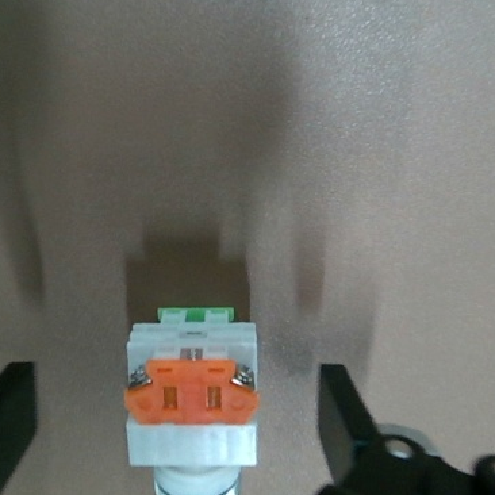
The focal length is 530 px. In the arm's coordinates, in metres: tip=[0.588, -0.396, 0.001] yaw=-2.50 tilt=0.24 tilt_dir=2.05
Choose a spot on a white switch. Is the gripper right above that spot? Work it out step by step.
White switch: pixel (191, 406)
Going straight down, the gripper lands at: (178, 379)
Offset right in the image ≈ 0.006 m
Offset up in the image ≈ 0.009 m, ignoring height (the point only appears below the landing spot because of the viewpoint)
Image right, in the arm's axes = (cos(yaw), sin(yaw)) = (cos(-2.50), sin(-2.50)) = (-0.801, -0.598)
Image up, in the arm's axes = (-sin(yaw), cos(yaw)) = (0.598, -0.801)
Move = offset right × image right + offset up × image up = 0.006 × (-0.801, -0.598) + 0.009 × (0.598, -0.801) = (0.001, -0.011) m
Target = tip + move = (0.588, -0.396) + (0.001, -0.011) = (0.589, -0.407) m
Distance to move = √(0.001² + (-0.011)²) = 0.011 m
Lined up (within 0.02 m)? 0.011 < 0.02, so yes
